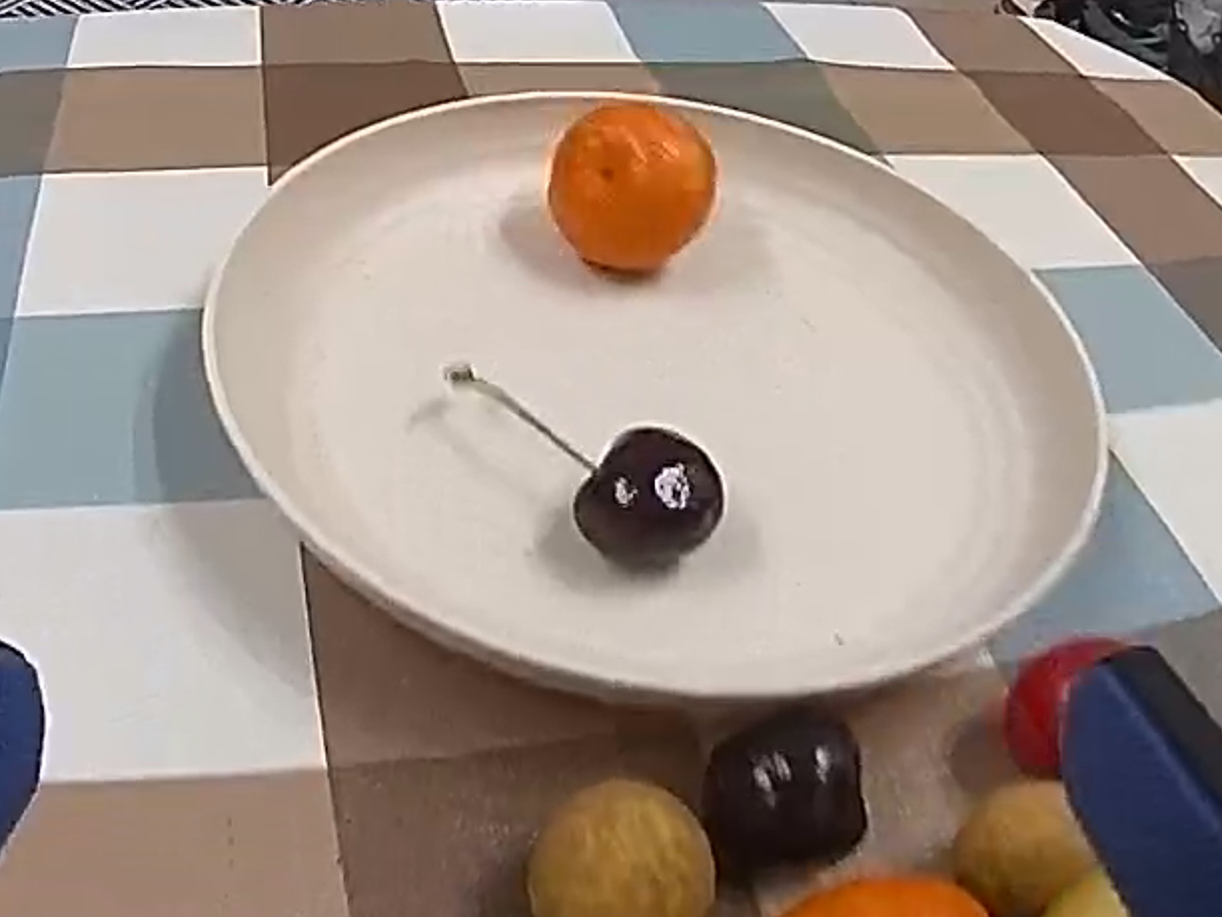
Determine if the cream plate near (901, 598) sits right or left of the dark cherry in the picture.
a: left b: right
b

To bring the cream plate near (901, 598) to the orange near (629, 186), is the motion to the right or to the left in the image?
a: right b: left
b

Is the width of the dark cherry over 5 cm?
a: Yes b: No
b

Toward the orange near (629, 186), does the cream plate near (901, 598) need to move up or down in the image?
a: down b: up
b

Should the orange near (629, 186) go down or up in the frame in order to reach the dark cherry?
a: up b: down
b

